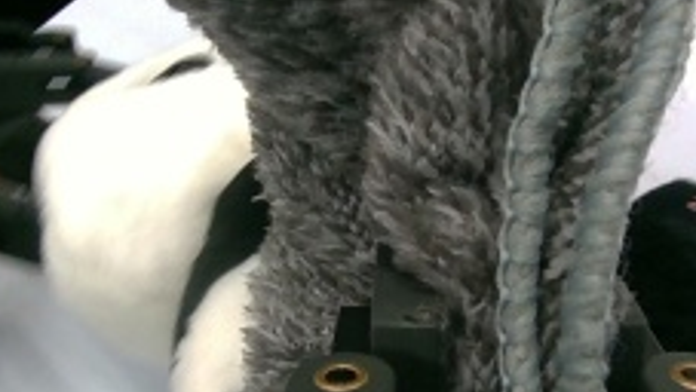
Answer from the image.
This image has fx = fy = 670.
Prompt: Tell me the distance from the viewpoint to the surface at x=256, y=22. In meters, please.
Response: The surface at x=256, y=22 sits about 0.098 m away.

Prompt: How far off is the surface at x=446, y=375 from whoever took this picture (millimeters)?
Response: Maybe 80 mm.

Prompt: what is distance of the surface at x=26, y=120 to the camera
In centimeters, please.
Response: Depth: 26.9 cm.

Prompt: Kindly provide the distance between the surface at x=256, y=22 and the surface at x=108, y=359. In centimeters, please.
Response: Straight line: 26.6 cm.

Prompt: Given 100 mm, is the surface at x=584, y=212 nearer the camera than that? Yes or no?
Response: yes

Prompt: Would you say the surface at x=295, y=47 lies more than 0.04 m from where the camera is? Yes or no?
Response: yes

